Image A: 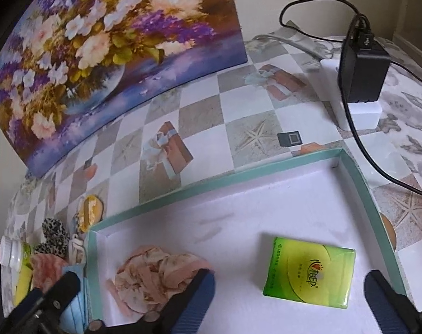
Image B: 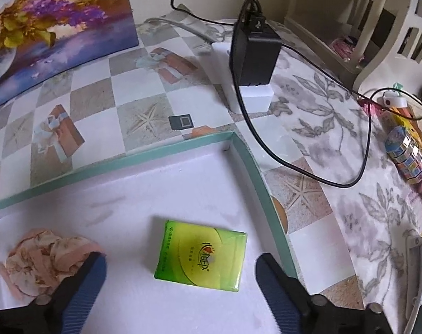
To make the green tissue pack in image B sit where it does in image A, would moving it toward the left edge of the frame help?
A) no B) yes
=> A
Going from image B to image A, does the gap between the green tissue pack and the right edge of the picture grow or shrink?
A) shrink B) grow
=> A
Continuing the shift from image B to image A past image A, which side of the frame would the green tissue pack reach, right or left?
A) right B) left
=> A
